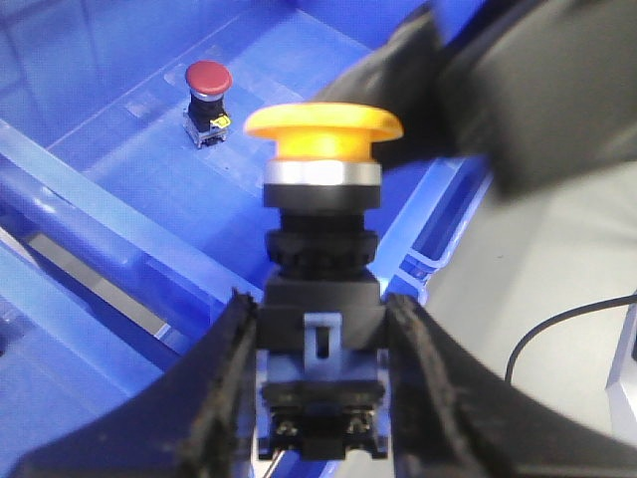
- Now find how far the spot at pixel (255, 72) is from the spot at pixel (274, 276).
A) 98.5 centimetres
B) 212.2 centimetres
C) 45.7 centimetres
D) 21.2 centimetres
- C
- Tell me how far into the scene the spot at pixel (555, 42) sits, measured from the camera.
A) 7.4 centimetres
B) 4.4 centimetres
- A
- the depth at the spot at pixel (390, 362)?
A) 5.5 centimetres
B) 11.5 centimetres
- B
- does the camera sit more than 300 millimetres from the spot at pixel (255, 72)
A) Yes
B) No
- A
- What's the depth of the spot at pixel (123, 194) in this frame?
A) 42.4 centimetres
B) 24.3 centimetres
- A
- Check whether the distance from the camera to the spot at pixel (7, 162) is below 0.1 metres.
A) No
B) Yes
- A
